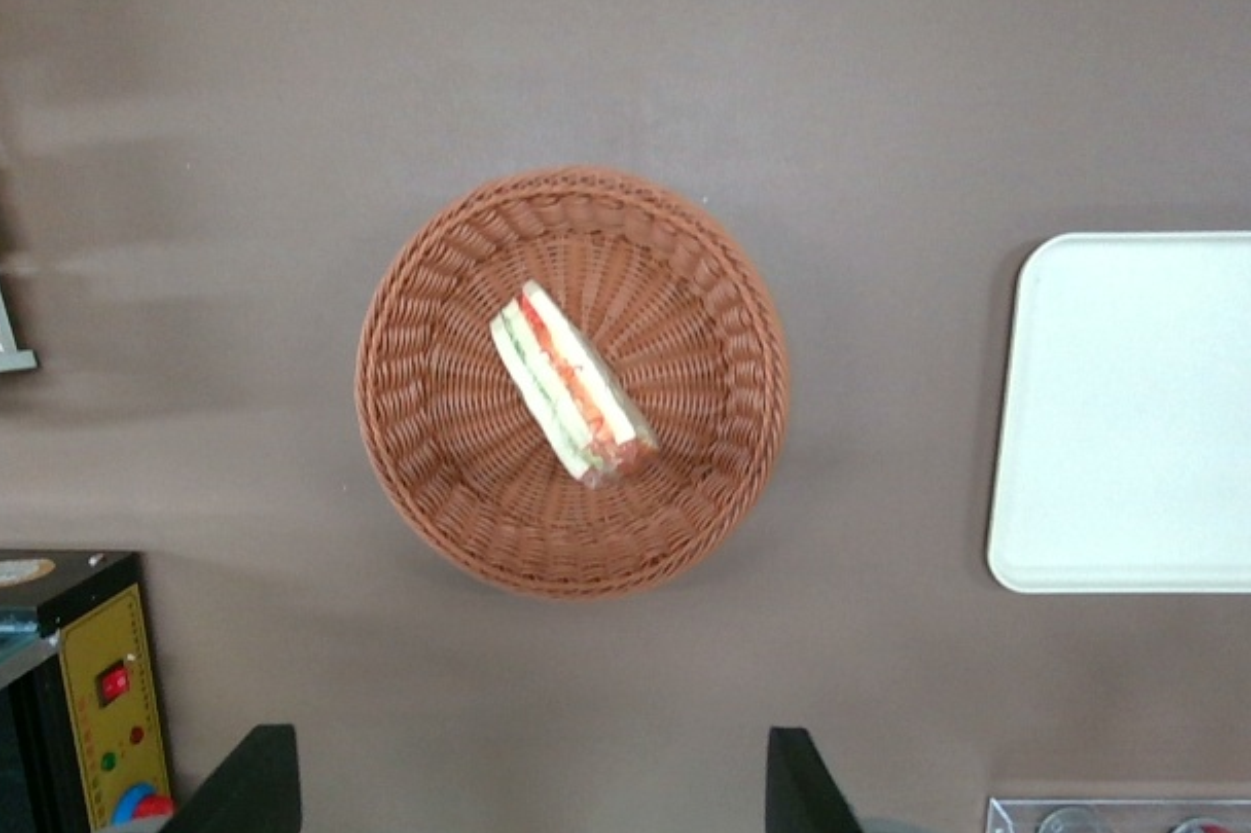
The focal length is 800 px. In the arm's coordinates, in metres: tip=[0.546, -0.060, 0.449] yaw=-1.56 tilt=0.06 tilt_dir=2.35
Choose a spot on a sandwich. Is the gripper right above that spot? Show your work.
Sandwich: pixel (568, 383)
Spot straight below the gripper: (595, 462)
Error right in the image ≈ -0.017 m
Error up in the image ≈ 0.045 m
Image right, in the arm's axes = (cos(yaw), sin(yaw)) = (cos(-1.56), sin(-1.56)) = (0.011, -1.000)
Image up, in the arm's axes = (-sin(yaw), cos(yaw)) = (1.000, 0.011)
Move = error right × image right + error up × image up = -0.017 × (0.011, -1.000) + 0.045 × (1.000, 0.011) = (0.045, 0.017) m
New position = tip + move = (0.546, -0.060) + (0.045, 0.017) = (0.591, -0.043) m
Length of the move = √(0.045² + 0.017²) = 0.048 m
Lined up (within 0.02 m)? 0.048 ≥ 0.02, so no
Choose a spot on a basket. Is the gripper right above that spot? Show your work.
Basket: pixel (416, 461)
Spot straight below the gripper: (595, 462)
Error right in the image ≈ -0.133 m
Error up in the image ≈ -0.016 m
Image right, in the arm's axes = (cos(yaw), sin(yaw)) = (cos(-1.56), sin(-1.56)) = (0.011, -1.000)
Image up, in the arm's axes = (-sin(yaw), cos(yaw)) = (1.000, 0.011)
Move = error right × image right + error up × image up = -0.133 × (0.011, -1.000) + (-0.016) × (1.000, 0.011) = (-0.017, 0.133) m
New position = tip + move = (0.546, -0.060) + (-0.017, 0.133) = (0.529, 0.073) m
Length of the move = √((-0.017)² + 0.133²) = 0.134 m
Lined up (within 0.02 m)? 0.134 ≥ 0.02, so no
